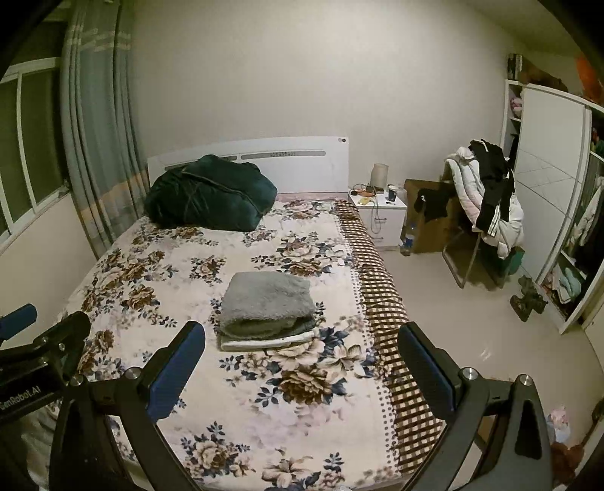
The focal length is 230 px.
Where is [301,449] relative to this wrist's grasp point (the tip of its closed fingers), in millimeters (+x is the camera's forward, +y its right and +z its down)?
(325, -3, 475)

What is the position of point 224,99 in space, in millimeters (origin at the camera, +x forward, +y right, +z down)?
(1516, -641, -1277)

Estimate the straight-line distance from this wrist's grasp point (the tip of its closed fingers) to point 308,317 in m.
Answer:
0.631

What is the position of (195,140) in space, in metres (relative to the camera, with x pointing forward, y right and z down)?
(1.693, -0.934, -1.001)

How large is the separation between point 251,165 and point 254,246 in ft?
2.702

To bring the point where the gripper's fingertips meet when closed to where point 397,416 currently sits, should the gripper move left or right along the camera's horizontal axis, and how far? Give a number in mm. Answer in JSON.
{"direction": "right", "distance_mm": 268}

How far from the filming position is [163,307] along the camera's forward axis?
0.857m

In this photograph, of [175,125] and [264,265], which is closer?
[264,265]

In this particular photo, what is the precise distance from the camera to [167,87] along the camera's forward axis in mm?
1357

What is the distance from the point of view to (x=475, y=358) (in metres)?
1.056

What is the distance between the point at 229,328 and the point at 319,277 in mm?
478

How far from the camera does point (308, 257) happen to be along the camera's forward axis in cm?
114.4

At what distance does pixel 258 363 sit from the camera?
675 millimetres

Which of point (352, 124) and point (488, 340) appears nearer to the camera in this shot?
point (488, 340)

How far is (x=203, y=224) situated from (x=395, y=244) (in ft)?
5.093

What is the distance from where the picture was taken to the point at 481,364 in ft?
3.313

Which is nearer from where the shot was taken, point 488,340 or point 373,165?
point 488,340

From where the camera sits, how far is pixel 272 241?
4.196ft

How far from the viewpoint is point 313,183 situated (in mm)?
1894

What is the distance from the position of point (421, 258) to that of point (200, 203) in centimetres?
183.2

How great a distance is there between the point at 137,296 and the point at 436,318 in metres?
1.788

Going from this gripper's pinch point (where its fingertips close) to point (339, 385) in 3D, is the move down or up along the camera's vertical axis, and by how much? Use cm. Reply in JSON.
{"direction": "down", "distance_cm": 34.7}

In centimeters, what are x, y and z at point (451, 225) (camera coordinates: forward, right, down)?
(175.5, 132.5, -27.0)

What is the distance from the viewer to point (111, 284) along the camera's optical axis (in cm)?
94.4

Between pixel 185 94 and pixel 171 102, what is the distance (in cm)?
15.0
